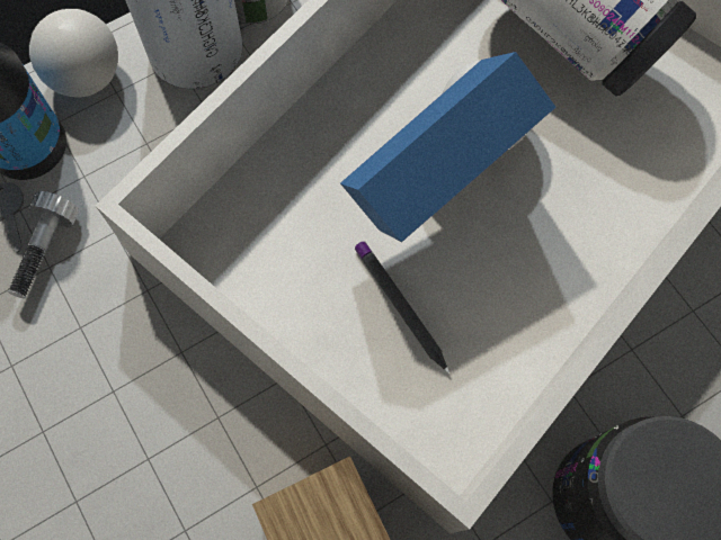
Operator: Is the jar located at [650, 484] at a shallower depth than the bolt located at [42, 236]?
Robot: Yes.
Operator: From where this photo was taken, how far away is the spot at pixel [358, 304]? In centimetres, please.
Robot: 50.1 cm.
Operator: Distance of the key located at [6, 208] from the lens? In centimetres, please.
Robot: 51.9 cm.
Operator: What's the spatial distance between the bolt located at [42, 236] and the spot at pixel [103, 75]? In centimetres, please.
Robot: 11.4 cm.
Operator: Please compute the straight-line distance between the jar located at [650, 484] and the spot at pixel [358, 304]. In centimetres, please.
Robot: 19.7 cm.
Operator: Give the 3D distance separating the spot at pixel [601, 156] and the spot at pixel [675, 180]. In centimetres, please.
Robot: 4.9 cm.
Operator: Guess how far the spot at pixel [179, 12] is from the lens. In centimetres, please.
Robot: 47.4 cm.
Operator: is the camera less than 90 cm away from the spot at pixel [675, 180]
Robot: Yes.
